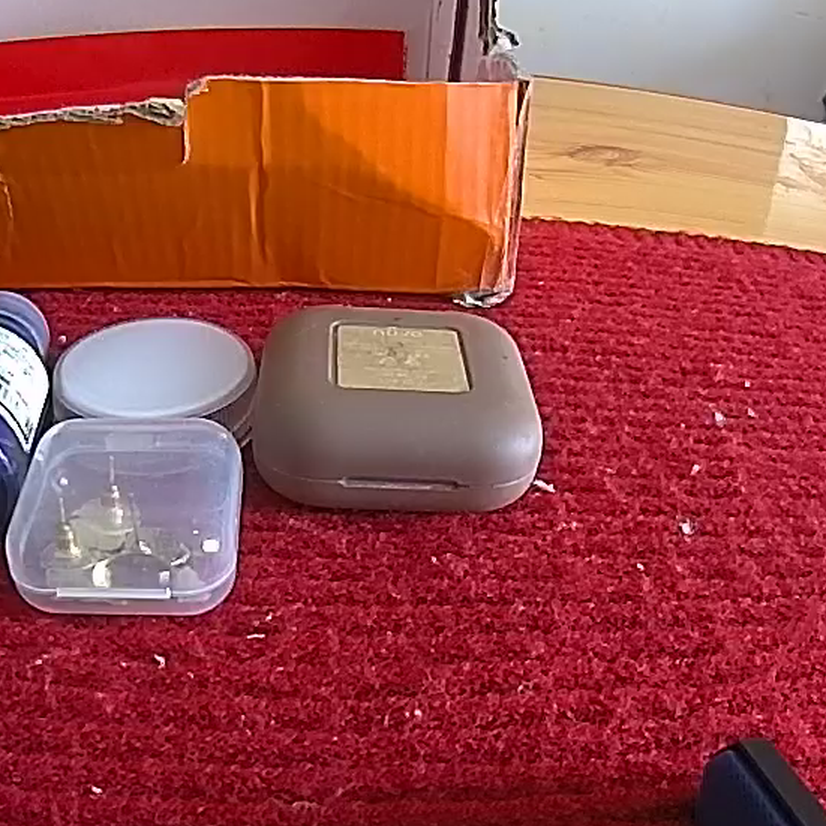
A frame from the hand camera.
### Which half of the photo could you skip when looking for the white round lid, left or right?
right

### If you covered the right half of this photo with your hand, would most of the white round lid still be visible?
yes

